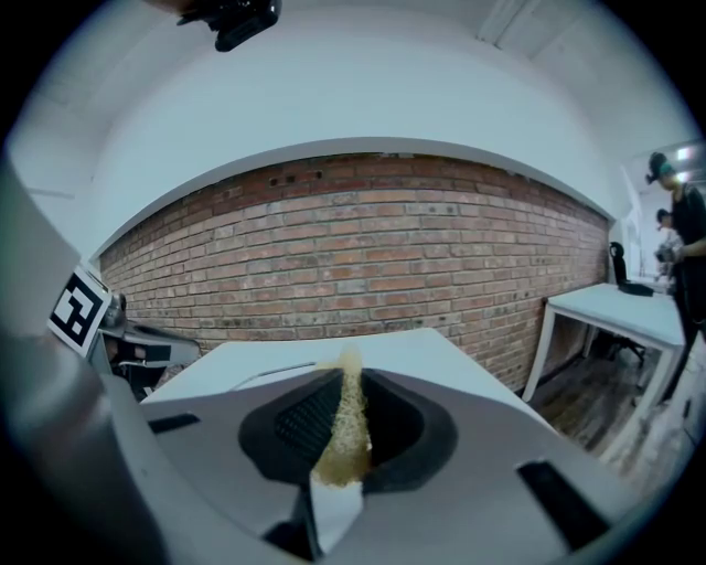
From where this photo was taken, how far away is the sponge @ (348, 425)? 3.5 in.
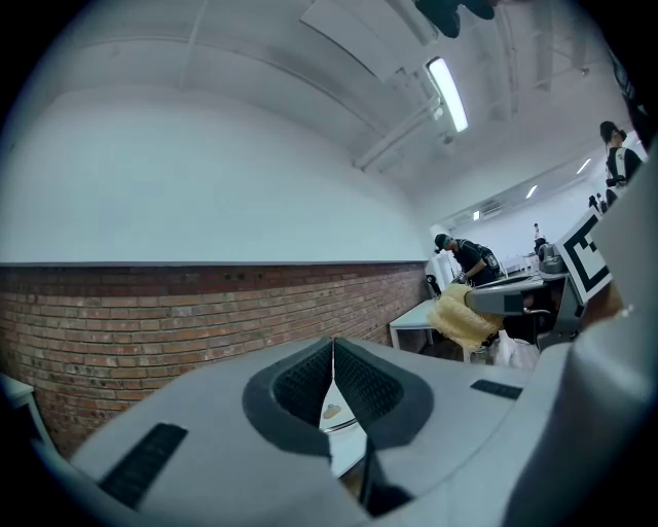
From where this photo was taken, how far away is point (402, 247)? 82.6 in.
